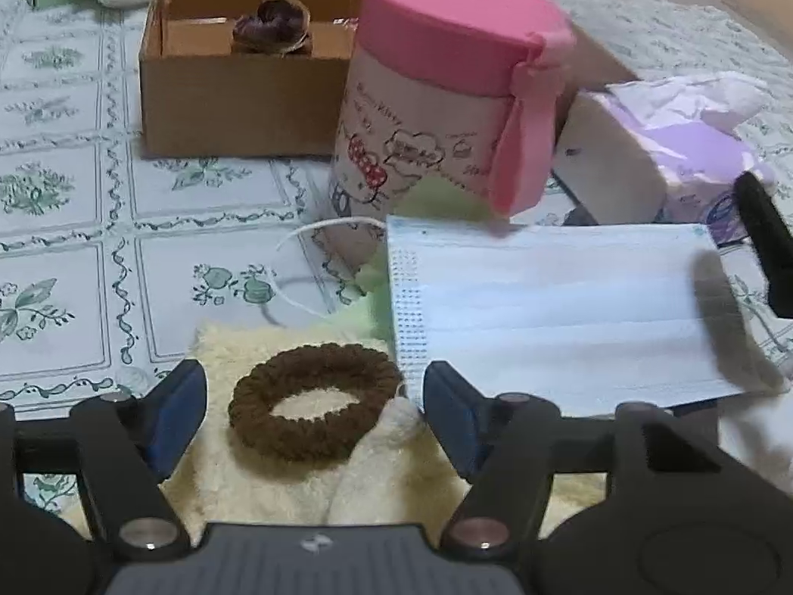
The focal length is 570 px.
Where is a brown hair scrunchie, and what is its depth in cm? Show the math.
Location: (361, 371)
Endpoints: (230, 402), (387, 402)
Size in pixels = 387 - 230 = 157 px
True size ≈ 4.8 cm
Distance from the camera = focal length · true size / size in pixels = 570 · 4.8 / 157 = 17.4 cm
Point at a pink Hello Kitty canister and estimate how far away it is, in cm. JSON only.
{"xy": [458, 60], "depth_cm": 19.5}
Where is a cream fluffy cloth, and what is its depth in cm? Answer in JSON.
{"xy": [399, 477], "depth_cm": 14.9}
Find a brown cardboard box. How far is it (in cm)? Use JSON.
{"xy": [209, 98], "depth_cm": 29.2}
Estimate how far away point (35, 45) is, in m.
0.411
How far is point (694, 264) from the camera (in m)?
0.226
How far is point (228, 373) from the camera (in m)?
0.189
